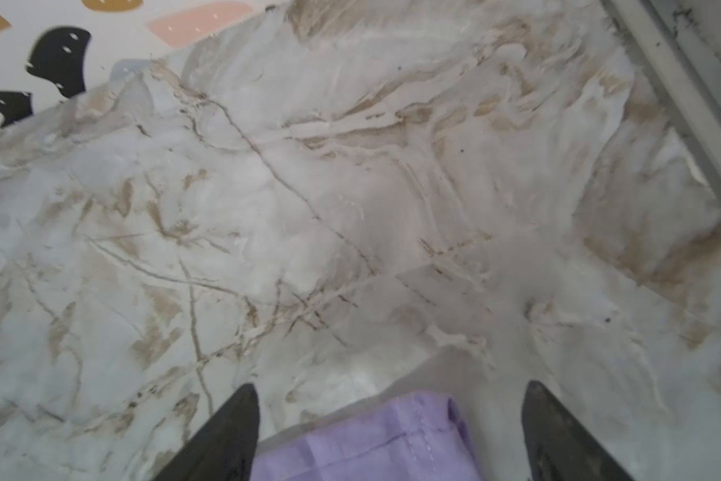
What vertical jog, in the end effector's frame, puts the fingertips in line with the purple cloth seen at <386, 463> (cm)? 4.1 cm down
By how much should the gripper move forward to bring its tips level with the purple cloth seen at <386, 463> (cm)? Roughly 0.8 cm
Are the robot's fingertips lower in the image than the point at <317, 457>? No
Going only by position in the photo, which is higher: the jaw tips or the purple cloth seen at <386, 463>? The jaw tips
